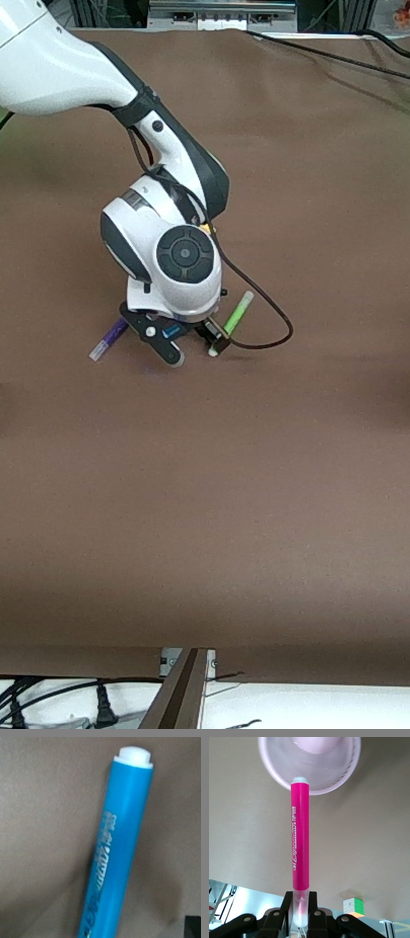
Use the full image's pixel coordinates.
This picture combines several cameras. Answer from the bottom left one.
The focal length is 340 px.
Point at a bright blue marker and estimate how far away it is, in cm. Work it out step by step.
Position in the image: (110, 883)
Edges: (89, 875), (126, 883)
Size in the image = √((126 − 89)² + (883 − 875)²) = 38 px
Physical size ≈ 1.5 cm
Depth = focal length × physical size ÷ size in the image = 340 × 1.5 ÷ 38 = 13.4 cm
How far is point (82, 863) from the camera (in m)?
0.143
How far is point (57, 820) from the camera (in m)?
0.138
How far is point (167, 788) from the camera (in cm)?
14.0
